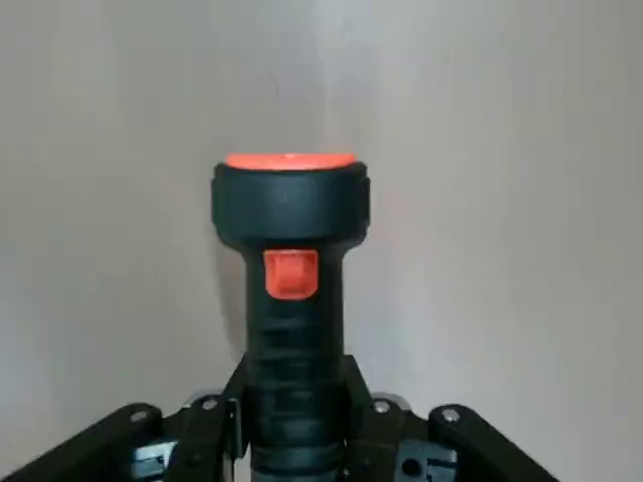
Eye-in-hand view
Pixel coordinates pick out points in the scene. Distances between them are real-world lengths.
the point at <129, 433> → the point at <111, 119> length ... 191 millimetres
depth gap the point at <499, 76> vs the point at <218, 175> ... 105 millimetres
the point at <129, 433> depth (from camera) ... 95 millimetres
